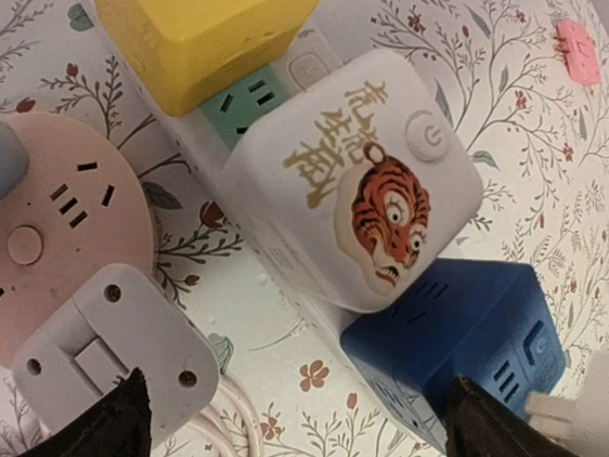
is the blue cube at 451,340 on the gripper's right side Yes
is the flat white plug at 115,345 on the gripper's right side No
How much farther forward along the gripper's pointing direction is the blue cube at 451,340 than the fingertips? 1.3 cm
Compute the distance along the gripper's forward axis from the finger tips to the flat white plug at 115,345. 1.2 cm
